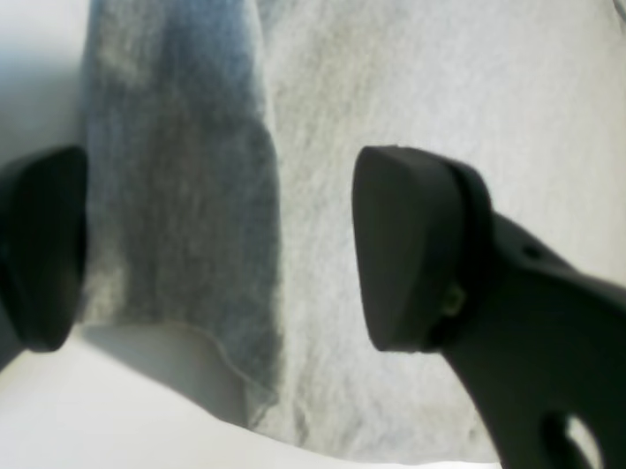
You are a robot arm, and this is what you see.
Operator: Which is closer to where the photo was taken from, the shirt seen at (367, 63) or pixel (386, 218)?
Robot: Pixel (386, 218)
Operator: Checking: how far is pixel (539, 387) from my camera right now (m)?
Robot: Roughly 0.075 meters
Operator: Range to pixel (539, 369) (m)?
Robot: Roughly 0.075 meters
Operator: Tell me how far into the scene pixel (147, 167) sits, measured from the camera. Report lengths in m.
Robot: Roughly 0.105 meters
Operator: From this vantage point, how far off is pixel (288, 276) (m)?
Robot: Roughly 0.159 meters
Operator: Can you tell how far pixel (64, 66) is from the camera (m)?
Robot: Roughly 0.098 meters
